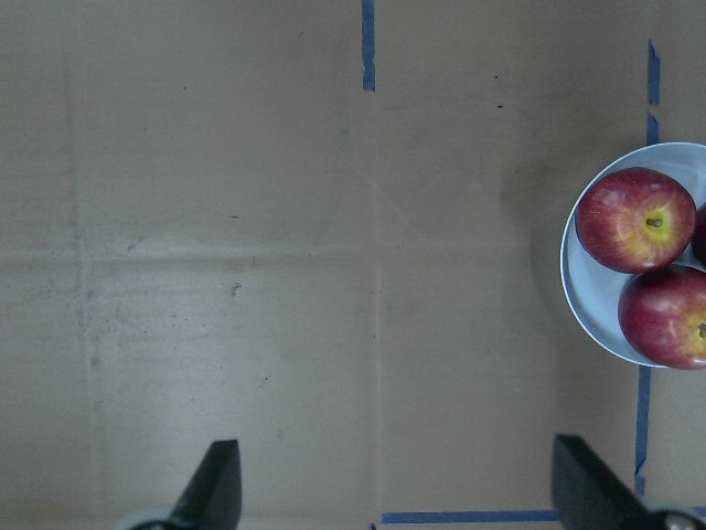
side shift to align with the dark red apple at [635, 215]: right by 185 mm
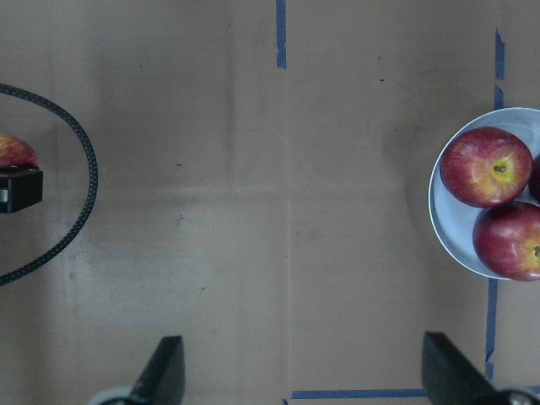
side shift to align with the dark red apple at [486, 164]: right by 185 mm
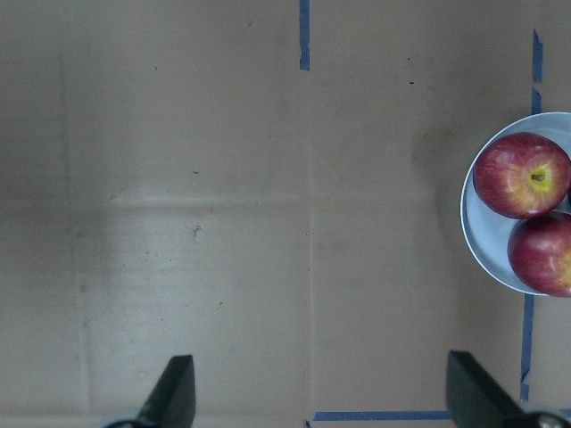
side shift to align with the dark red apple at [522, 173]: right by 190 mm
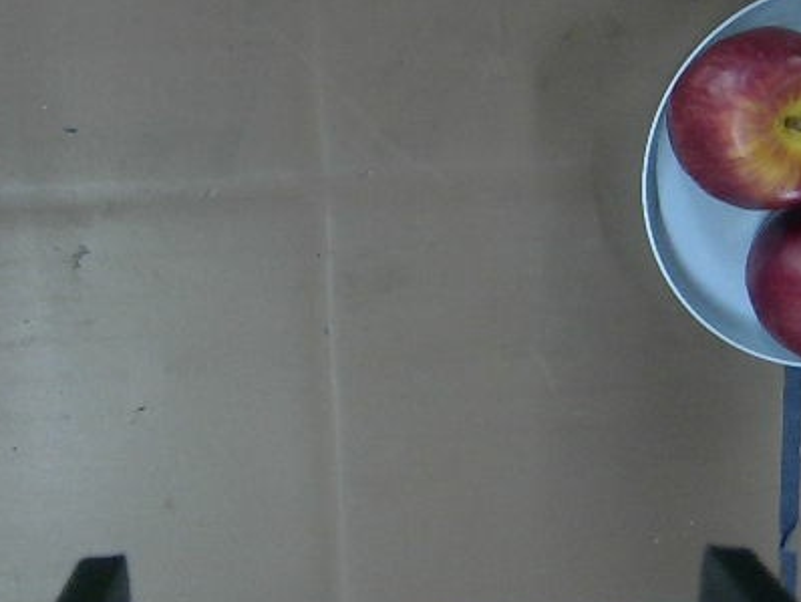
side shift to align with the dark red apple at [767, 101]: right by 160 mm
